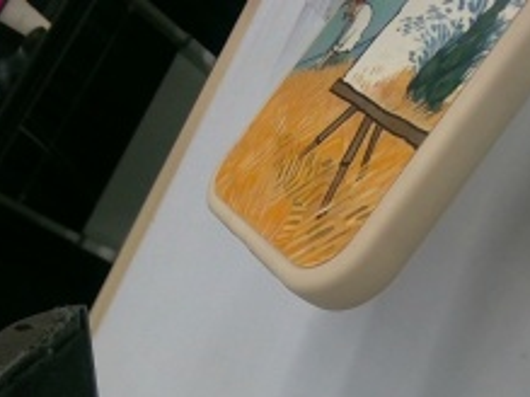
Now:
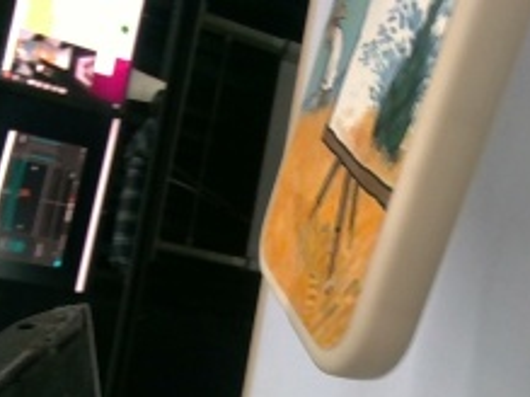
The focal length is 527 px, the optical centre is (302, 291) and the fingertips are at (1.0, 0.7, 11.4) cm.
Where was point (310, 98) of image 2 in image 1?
[314, 57]
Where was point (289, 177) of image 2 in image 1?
[269, 121]
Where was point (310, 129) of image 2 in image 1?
[312, 82]
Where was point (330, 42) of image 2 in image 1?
[352, 15]
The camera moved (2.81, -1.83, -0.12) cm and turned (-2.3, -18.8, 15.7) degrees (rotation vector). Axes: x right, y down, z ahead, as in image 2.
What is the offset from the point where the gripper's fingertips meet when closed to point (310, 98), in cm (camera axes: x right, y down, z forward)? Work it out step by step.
Same point in image 1: (314, 57)
Lens distortion: small
Corrected for the turn = (314, 57) rotated by (2.3, 18.8, -15.7) degrees = (421, 2)
Parallax in x = 421 - 310 = 111 px
Pixels from centre = 421 - 302 = 119 px
Depth = (focal length · move right - pixels from centre · move ahead) / parallax = (527 · 2.81 - 119 · (-0.12)) / 111 = (1480.87 - (-14.28)) / 111 = 1495.15 / 111 = 13.5 cm
Right of the camera = (x - centre x) · depth / focal length = (310 - 302) · 13.5 / 527 = 0.2 cm
Down from the camera = (y - centre y) · depth / focal length = (98 - 291) · 13.5 / 527 = -4.9 cm
From the fingertips = (right, down, depth) - fingertips = (0.2, -4.9, 13.5) - (1.0, 0.7, 11.4) = (-0.8, -5.6, 2.1) cm
Would closing now pinch that exact spot? no
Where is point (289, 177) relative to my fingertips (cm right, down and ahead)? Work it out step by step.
Same point in image 1: (269, 121)
Lens distortion: small
Corrected for the turn = (269, 121) rotated by (2.3, 18.8, -15.7) degrees = (393, 86)
Parallax in x = 393 - 289 = 104 px
Pixels from centre = 393 - 302 = 91 px
Depth = (focal length · move right - pixels from centre · move ahead) / parallax = (527 · 2.81 - 91 · (-0.12)) / 104 = (1480.87 - (-10.92)) / 104 = 1491.79 / 104 = 14.3 cm
Right of the camera = (x - centre x) · depth / focal length = (289 - 302) · 14.3 / 527 = -0.4 cm
Down from the camera = (y - centre y) · depth / focal length = (177 - 291) · 14.3 / 527 = -3.1 cm
From the fingertips = (right, down, depth) - fingertips = (-0.4, -3.1, 14.3) - (1.0, 0.7, 11.4) = (-1.4, -3.8, 2.9) cm
Would closing now pinch that exact spot? no
